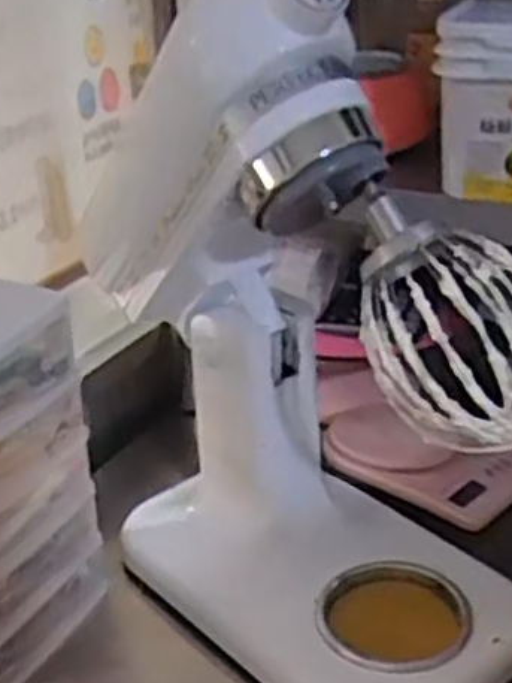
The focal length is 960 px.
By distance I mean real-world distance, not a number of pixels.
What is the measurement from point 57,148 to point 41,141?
0.03 metres

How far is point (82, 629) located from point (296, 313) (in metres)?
0.35

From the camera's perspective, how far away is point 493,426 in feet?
2.06

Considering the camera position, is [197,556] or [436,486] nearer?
[197,556]

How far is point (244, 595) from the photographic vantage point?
31.33 inches

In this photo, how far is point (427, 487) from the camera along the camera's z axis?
0.92 meters

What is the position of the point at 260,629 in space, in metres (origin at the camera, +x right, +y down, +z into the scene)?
(0.004, 0.236, 0.769)

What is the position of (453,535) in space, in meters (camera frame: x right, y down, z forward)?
(0.181, 0.178, 0.876)

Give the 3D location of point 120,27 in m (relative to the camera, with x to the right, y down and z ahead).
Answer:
(-0.138, -0.314, 1.017)

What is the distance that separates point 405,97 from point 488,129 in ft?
0.42

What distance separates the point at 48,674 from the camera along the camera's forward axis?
0.80 meters

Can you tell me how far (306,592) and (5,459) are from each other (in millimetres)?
277

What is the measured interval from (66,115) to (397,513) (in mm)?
509

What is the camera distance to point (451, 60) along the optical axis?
0.82 metres

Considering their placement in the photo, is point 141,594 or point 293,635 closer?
point 293,635

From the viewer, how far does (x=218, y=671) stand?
803 millimetres

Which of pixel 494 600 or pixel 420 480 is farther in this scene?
pixel 420 480

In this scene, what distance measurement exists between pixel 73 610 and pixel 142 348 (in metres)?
0.32

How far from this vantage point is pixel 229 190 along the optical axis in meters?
0.70

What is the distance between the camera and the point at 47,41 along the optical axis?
37.22 inches

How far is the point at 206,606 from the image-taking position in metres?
0.81
